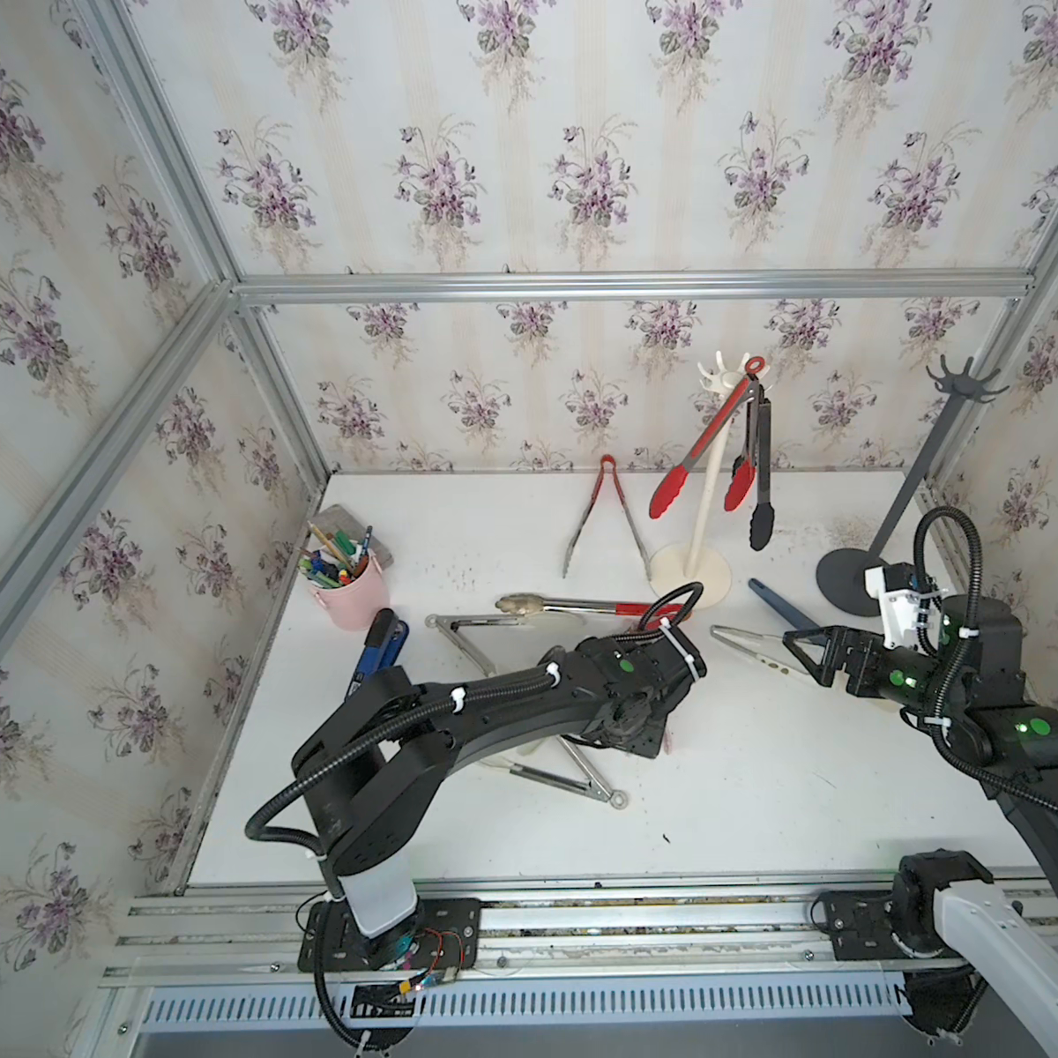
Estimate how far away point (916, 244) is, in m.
0.963
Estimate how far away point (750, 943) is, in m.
0.742
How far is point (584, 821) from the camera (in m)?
0.846
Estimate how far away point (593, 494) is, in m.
1.194
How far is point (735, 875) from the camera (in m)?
0.799
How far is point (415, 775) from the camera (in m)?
0.437
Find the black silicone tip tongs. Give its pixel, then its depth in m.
(763, 521), 0.877 m
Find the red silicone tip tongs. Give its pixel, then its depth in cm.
(672, 481), 83.9 cm
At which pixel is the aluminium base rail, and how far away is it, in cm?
(741, 951), 73.9 cm
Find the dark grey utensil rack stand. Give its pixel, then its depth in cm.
(842, 570), 110.0 cm
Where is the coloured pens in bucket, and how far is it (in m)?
(336, 559), 0.976 m
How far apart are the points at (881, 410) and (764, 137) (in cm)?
53.8
